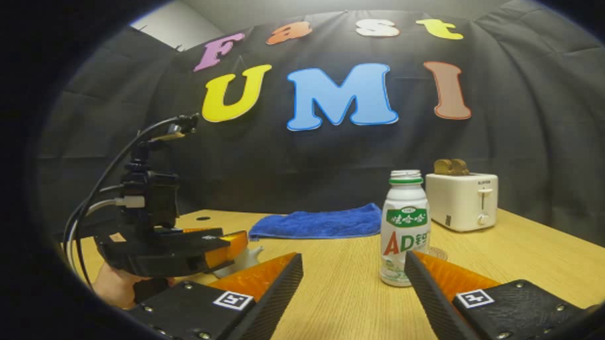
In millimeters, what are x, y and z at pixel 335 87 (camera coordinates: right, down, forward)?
(97, -318, 614)

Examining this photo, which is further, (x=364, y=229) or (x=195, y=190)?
(x=195, y=190)

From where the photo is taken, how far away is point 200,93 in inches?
29.09

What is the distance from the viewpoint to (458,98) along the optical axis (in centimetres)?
48.7

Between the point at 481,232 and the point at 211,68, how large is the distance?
3.964ft

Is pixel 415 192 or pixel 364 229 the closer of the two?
pixel 415 192

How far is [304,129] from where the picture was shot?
0.652 m

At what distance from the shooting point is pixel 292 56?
26.11 inches

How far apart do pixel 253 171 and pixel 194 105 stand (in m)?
0.461

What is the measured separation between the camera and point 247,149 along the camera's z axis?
28.41 inches

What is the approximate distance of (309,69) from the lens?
0.641 metres

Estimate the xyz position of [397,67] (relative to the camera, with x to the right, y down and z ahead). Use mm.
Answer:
(302, -423, 550)

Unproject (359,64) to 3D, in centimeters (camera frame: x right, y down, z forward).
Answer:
(17.5, -42.9, 58.9)

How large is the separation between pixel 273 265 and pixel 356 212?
471 millimetres

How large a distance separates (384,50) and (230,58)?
692 millimetres

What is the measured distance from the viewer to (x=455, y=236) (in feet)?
1.047

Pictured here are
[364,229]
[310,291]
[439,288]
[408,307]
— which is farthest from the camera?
[364,229]

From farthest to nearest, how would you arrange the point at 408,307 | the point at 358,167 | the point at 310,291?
the point at 358,167
the point at 310,291
the point at 408,307

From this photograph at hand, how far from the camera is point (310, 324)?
157 millimetres

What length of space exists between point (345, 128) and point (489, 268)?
0.573 meters

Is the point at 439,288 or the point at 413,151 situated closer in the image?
the point at 439,288

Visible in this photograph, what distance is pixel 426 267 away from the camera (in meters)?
0.095

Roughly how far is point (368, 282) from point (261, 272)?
7.89 inches
